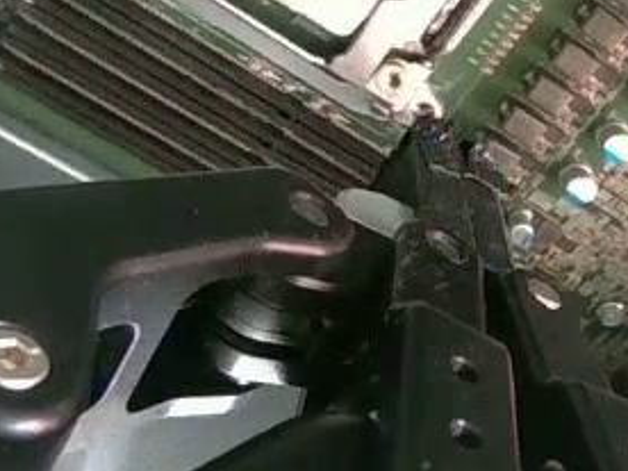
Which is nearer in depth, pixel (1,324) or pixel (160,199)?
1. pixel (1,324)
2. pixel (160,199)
1

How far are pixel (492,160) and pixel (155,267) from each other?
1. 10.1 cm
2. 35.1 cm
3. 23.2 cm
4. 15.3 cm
4

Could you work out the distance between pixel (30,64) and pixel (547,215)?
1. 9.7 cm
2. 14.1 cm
2

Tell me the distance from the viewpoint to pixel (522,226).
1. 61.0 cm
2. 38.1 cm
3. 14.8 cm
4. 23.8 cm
4

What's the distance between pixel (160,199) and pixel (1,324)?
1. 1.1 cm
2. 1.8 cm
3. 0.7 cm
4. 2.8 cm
4

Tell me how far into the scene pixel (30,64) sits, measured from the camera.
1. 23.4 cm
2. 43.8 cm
1

